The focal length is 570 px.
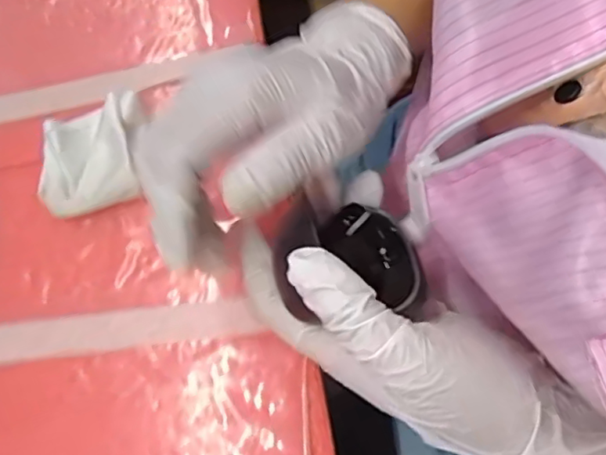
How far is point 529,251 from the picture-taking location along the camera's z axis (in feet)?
0.639

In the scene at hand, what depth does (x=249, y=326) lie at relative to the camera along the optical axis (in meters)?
0.300

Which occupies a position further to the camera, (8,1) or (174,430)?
(8,1)

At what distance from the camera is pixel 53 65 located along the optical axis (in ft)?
1.184

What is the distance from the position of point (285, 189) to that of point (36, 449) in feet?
0.632

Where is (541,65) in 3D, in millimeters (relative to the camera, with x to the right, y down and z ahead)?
(91, -62, 210)

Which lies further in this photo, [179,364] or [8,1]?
[8,1]

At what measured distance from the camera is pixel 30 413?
0.300 m

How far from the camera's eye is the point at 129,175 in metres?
0.317

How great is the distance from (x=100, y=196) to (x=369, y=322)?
19.2 cm

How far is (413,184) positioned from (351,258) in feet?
0.135

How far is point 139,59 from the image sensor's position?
35.7 cm

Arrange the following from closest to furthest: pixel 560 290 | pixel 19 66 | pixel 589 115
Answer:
pixel 560 290 < pixel 589 115 < pixel 19 66

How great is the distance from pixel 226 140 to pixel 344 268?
6.4 centimetres

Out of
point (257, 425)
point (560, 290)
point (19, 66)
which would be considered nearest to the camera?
point (560, 290)

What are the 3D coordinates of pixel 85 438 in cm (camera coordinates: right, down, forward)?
(-10.4, 10.0, 29.1)

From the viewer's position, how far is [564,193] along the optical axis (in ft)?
0.614

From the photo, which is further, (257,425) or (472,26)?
(257,425)

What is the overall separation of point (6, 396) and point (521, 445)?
0.807 feet

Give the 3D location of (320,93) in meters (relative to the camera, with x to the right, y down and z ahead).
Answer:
(0.007, -0.053, 0.224)

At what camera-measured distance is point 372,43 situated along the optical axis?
0.854ft

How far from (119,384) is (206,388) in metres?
0.043

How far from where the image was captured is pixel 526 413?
7.81 inches
